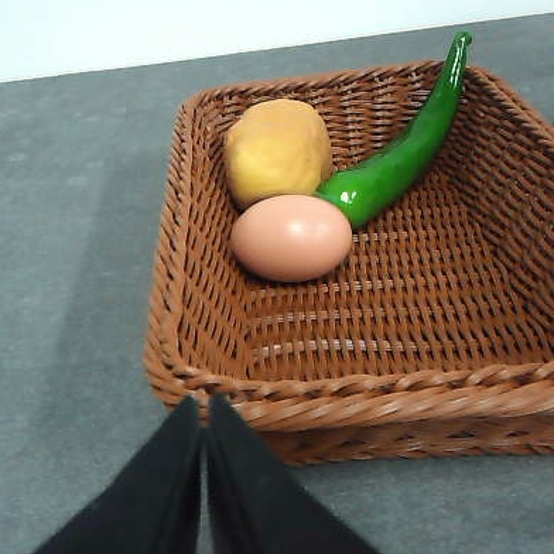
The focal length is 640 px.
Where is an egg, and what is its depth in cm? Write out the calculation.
Location: (291, 238)
Opposite edges: (231, 238), (352, 238)
Size in the image = 352 - 231 = 121 px
Real size ≈ 5.9 cm
Distance = focal length × real size / size in the image = 640 × 5.9 / 121 = 31.2 cm
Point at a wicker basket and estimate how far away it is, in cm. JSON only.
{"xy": [406, 344], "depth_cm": 28.7}
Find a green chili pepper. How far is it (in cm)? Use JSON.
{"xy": [400, 153], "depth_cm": 36.9}
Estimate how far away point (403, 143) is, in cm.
37.7
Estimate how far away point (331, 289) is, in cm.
32.3
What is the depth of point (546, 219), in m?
0.298
